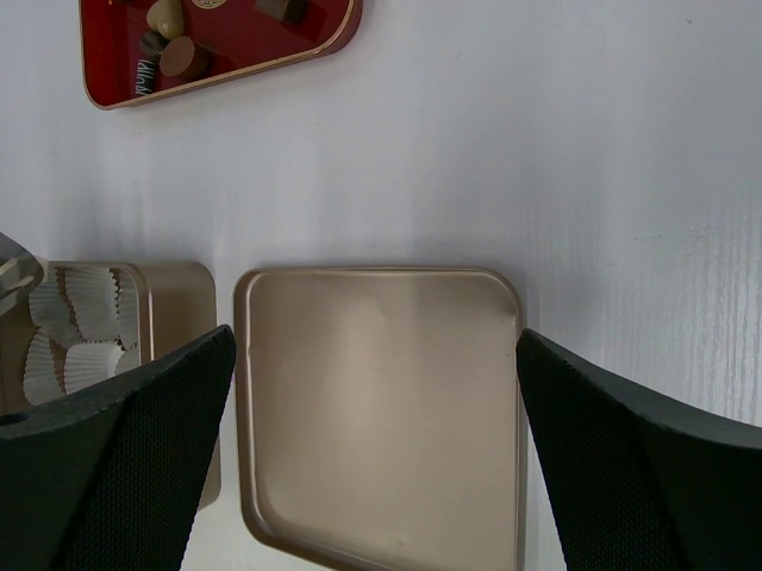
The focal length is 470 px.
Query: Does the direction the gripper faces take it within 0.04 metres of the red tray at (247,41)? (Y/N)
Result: N
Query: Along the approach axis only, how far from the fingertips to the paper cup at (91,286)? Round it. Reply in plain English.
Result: 0.13 metres ahead.
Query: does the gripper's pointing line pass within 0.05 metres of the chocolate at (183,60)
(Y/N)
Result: N
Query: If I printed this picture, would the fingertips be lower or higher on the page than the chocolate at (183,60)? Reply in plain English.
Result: The fingertips are lower in the picture.
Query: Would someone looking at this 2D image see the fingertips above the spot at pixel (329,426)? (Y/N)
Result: Y.
